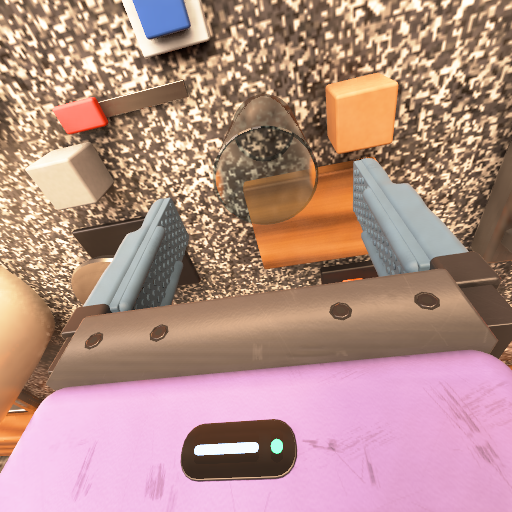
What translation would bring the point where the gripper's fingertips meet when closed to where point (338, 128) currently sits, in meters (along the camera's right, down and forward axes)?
(0.068, -0.083, 0.091)

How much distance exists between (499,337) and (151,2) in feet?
0.958

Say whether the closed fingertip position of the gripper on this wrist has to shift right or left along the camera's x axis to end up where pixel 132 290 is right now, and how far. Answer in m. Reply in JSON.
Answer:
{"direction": "left", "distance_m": 0.048}

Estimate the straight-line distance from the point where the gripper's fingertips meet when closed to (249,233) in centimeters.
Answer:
23.0

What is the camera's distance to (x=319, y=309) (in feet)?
0.205

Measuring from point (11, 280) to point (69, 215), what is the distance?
0.179 metres

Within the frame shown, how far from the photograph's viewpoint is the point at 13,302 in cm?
42.5

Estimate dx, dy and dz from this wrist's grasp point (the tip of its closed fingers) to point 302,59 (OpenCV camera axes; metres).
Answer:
(0.038, -0.149, 0.100)

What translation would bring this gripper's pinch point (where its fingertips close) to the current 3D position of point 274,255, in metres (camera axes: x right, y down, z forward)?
(0.021, 0.028, 0.227)

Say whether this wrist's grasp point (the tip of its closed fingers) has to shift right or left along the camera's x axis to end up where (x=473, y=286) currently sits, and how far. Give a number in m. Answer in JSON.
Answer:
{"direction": "right", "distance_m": 0.051}

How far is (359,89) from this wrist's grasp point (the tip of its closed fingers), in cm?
15.4

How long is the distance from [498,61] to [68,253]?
0.549 m

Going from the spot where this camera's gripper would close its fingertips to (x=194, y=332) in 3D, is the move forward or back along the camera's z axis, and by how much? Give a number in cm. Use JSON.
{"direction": "back", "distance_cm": 8.6}

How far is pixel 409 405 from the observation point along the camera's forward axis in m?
0.044

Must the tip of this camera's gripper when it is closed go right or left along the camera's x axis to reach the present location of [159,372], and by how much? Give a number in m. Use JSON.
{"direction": "left", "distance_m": 0.024}

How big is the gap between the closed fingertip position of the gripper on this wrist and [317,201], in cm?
18.7

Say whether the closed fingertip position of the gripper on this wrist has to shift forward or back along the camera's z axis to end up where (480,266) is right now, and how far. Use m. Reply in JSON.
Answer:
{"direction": "back", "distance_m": 0.079}

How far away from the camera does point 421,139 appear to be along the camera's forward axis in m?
0.295

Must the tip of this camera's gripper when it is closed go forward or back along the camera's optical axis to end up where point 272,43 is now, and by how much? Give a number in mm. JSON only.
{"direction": "forward", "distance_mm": 92}

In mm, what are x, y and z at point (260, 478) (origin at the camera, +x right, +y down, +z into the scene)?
(1, 33, 41)
